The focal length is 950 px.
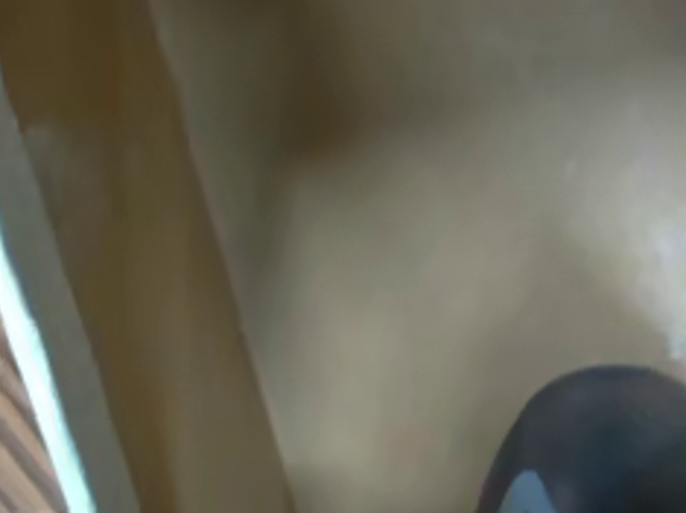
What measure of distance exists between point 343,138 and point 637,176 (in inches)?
2.08

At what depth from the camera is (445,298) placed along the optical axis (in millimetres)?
185

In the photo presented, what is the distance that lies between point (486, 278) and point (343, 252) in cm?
2.7

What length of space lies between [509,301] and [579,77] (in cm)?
4.2

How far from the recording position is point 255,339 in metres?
0.184

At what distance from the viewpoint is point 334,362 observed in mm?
186

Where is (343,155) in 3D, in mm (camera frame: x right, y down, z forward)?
(-1, -18, 176)

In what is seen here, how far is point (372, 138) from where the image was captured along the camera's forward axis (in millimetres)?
176

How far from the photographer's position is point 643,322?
0.187 m

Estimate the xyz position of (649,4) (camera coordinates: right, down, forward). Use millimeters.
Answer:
(51, -43, 173)

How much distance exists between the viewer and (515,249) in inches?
7.20

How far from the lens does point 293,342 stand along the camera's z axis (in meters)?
0.185

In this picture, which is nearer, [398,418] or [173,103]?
[173,103]

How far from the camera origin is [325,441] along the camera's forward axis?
190mm

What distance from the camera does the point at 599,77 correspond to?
0.176m

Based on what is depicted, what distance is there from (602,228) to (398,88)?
0.046 metres

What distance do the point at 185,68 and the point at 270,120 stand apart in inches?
0.71

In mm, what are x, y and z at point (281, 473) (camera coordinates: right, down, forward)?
(-13, 43, 188)

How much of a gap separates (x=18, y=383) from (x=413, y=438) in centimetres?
7.9
